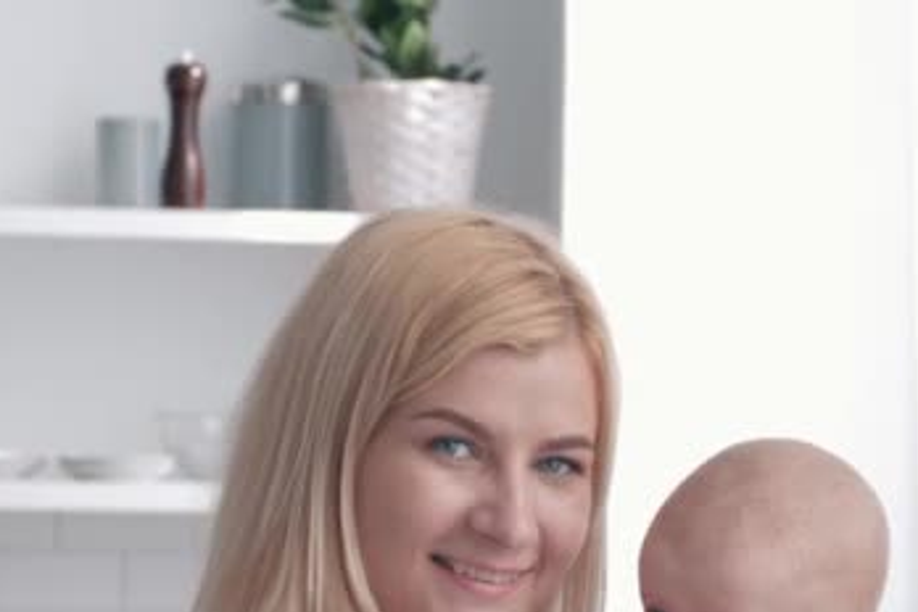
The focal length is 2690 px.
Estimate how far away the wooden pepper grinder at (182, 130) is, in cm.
455.9
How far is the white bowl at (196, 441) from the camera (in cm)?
452.0
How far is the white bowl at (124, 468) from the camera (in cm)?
443.8
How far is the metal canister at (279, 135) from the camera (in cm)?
466.4
